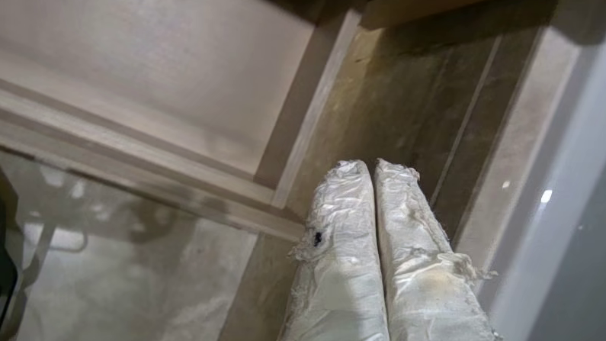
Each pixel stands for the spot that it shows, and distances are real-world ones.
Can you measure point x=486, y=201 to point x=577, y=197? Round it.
Around 8 centimetres.
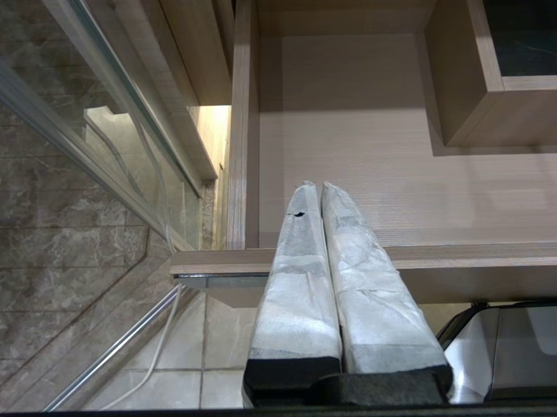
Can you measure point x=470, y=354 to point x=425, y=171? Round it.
Around 22 centimetres.
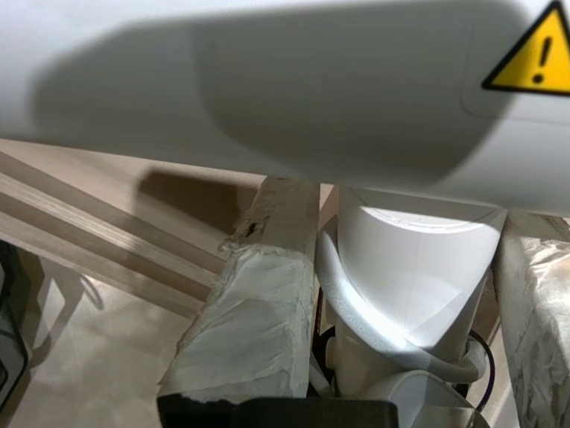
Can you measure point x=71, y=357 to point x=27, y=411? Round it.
Around 11 centimetres.
